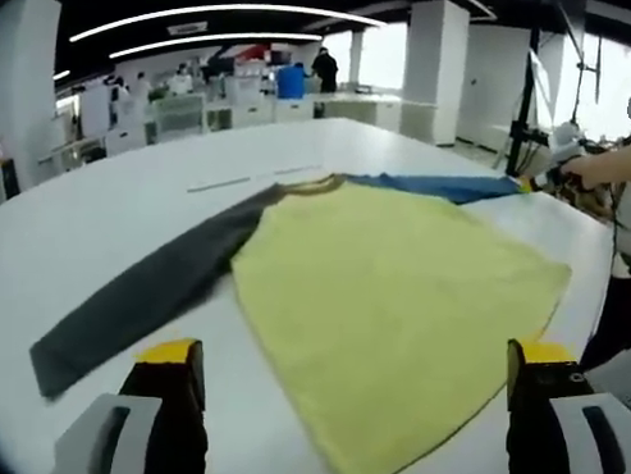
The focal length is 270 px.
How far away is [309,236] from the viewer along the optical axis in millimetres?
338

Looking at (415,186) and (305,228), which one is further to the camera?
(415,186)

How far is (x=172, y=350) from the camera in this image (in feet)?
0.283

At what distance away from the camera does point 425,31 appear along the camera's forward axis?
10.559 feet

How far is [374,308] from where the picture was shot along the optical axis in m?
0.241

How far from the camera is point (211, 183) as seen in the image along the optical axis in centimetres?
50.8

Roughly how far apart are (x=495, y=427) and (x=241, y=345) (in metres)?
0.213

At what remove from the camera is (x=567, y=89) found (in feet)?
7.877

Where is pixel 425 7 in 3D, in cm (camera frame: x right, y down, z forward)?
(165.0, -382.0, 300.3)

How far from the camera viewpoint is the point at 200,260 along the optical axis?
0.966 ft

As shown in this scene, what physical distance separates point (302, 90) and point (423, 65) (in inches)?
97.76

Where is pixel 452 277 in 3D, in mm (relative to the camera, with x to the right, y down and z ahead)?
(150, 46, 271)

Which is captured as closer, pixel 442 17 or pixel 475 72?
pixel 442 17

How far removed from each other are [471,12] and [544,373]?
18.286 feet

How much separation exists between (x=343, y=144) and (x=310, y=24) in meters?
6.664

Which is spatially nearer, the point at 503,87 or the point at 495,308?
the point at 495,308

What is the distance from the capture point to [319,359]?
0.197 meters

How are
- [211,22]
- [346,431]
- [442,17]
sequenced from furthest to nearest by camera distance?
[211,22], [442,17], [346,431]

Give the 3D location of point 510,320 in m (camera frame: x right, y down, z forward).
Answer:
(0.190, 0.087, 0.211)

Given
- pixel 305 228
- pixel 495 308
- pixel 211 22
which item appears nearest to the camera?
pixel 495 308

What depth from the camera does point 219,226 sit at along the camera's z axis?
36.4cm

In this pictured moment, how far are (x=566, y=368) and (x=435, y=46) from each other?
15.382 ft

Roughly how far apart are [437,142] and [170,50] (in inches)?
245.40
